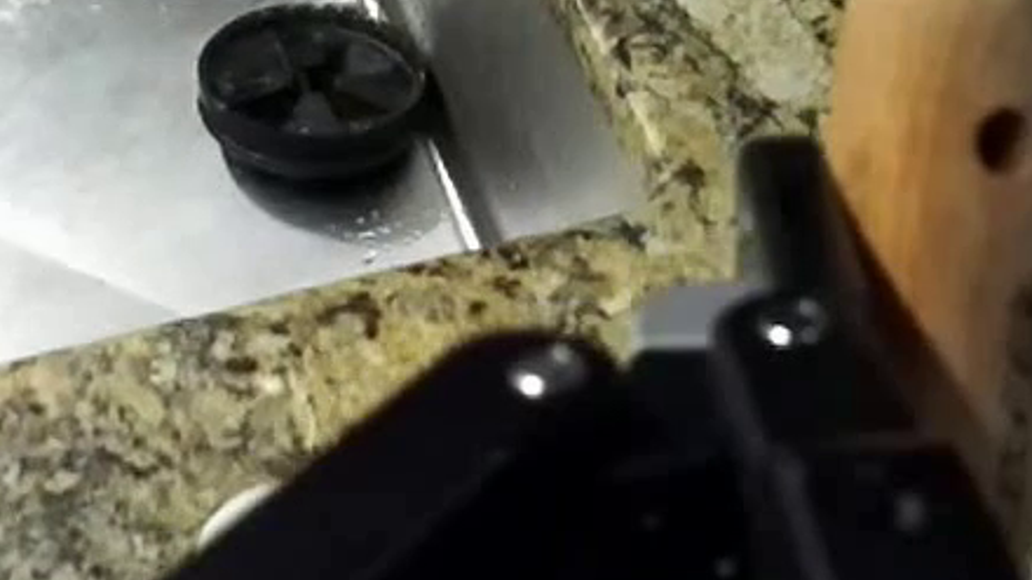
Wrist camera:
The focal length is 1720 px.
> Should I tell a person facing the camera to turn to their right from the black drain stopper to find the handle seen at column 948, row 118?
No.
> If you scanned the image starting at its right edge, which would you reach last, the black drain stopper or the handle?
The black drain stopper.
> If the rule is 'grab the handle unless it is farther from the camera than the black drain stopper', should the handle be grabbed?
Yes.
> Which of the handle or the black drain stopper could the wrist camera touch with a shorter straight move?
The handle.
